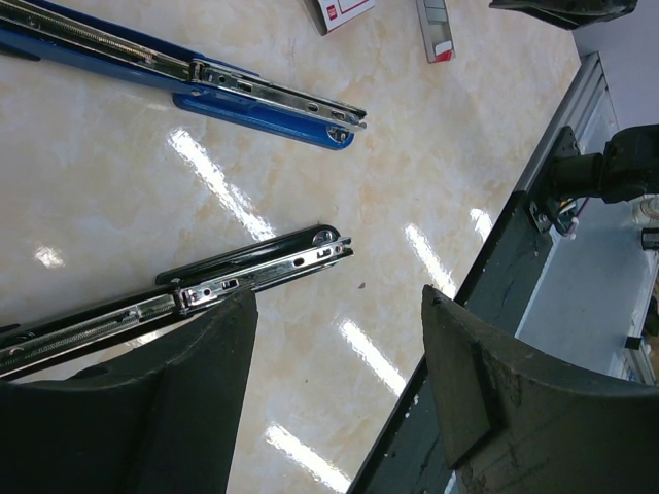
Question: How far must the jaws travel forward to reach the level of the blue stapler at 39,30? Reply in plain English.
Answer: To be level with the blue stapler at 39,30, the gripper must still advance 12.7 cm.

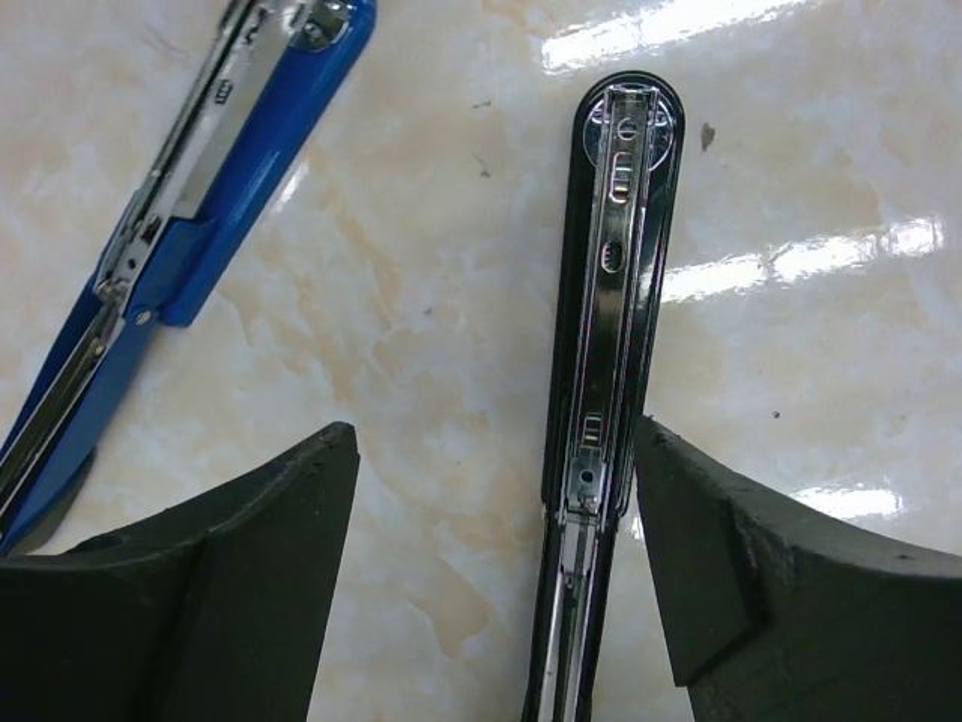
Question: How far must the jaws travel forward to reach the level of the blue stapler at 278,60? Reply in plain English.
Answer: To be level with the blue stapler at 278,60, the gripper must still advance 12.0 cm.

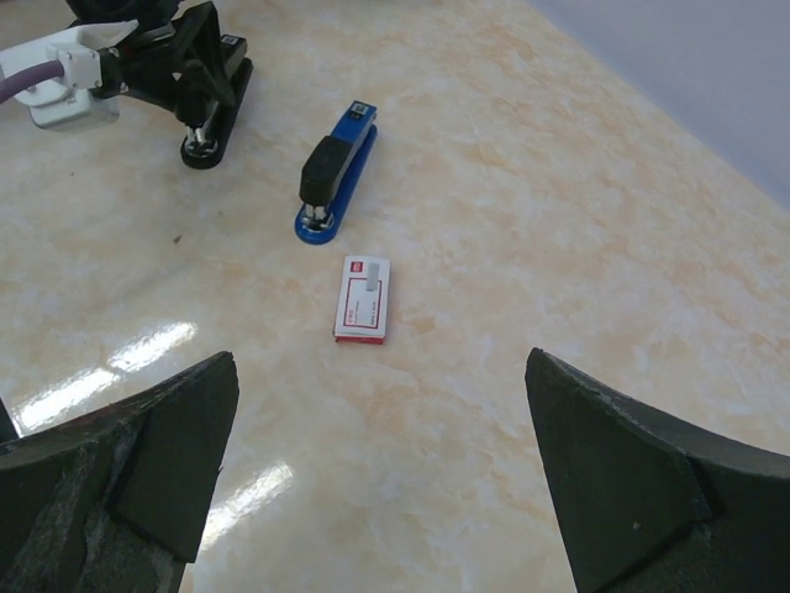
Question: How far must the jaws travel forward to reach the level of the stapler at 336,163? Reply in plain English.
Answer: To be level with the stapler at 336,163, the gripper must still advance 24.5 cm.

